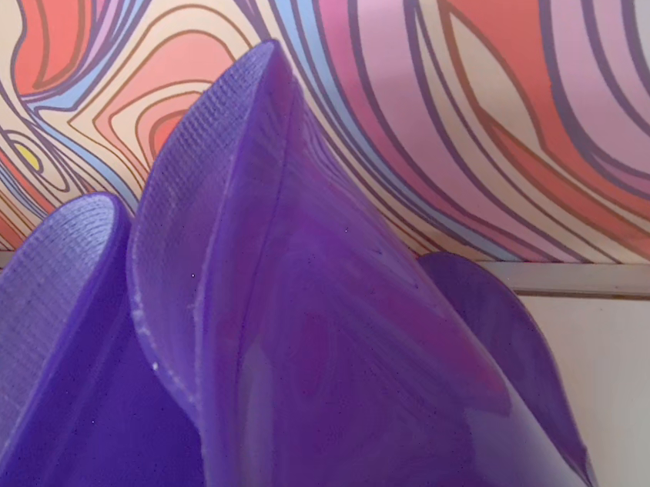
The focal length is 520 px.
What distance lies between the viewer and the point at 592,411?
0.34 m

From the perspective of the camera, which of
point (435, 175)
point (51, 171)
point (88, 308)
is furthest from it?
point (51, 171)

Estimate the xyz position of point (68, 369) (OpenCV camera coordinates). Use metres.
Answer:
(-0.066, 0.030, 0.123)

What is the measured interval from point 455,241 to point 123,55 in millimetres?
272

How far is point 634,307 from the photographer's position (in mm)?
362

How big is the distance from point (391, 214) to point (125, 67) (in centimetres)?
21.7

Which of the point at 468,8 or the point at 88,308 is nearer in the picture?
the point at 88,308

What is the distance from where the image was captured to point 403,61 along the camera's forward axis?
302 millimetres

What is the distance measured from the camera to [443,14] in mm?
275

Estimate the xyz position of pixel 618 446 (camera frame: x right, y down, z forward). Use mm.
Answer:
(160, 106, 326)

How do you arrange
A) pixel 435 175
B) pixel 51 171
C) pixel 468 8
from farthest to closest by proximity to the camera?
1. pixel 51 171
2. pixel 435 175
3. pixel 468 8

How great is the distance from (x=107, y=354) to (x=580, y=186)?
0.31m

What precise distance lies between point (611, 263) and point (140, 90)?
0.35 m

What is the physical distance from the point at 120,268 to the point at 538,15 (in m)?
0.23

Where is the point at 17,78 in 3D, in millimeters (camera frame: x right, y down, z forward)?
(-234, -117, 356)

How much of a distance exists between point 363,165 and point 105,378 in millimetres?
267

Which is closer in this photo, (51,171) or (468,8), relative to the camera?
(468,8)

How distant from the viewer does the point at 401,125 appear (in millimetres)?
338

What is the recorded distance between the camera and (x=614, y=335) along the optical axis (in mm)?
357

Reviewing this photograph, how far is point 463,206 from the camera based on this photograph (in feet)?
1.26

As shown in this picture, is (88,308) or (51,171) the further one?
(51,171)

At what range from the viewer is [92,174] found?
435 mm

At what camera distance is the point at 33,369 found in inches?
4.77
